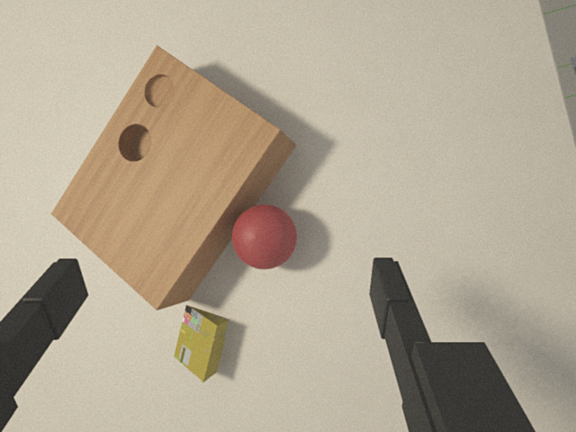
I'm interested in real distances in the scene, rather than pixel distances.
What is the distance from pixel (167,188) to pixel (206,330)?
5 inches
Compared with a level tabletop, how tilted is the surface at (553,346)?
0 deg
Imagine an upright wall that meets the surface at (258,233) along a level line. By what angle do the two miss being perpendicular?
10 deg
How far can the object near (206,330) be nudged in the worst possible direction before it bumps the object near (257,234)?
2 inches
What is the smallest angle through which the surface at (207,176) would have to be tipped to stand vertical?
90 deg
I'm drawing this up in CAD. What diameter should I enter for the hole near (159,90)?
1 inch
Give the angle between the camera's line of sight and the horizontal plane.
75 deg
